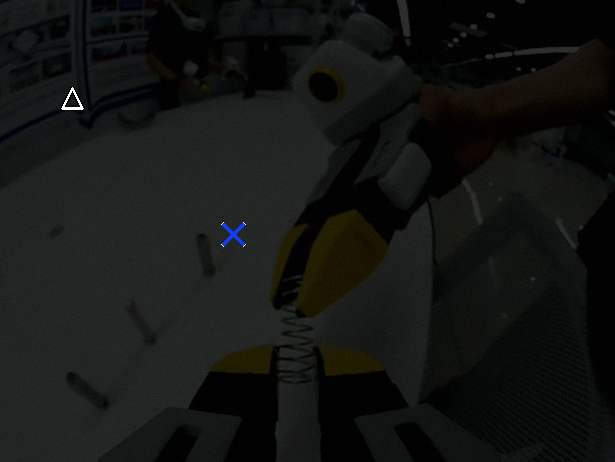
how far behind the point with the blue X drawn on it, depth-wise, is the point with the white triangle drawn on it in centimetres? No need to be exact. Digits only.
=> 88
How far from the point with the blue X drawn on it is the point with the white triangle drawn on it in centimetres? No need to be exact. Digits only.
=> 213
